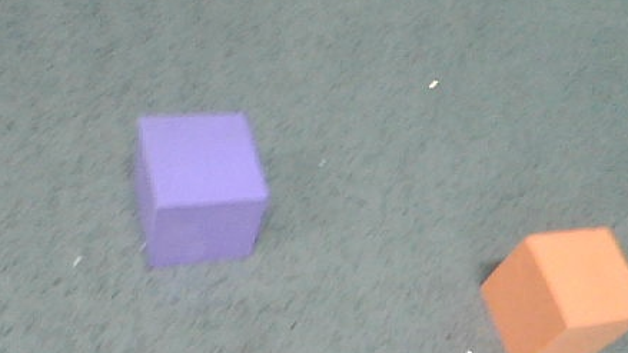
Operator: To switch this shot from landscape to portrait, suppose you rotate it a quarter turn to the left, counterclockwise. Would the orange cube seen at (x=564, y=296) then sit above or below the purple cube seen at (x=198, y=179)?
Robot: Above.
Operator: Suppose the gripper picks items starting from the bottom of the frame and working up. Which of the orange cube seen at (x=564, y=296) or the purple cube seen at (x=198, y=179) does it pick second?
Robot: The purple cube.
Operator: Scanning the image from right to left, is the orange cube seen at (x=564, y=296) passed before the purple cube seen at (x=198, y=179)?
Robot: Yes.
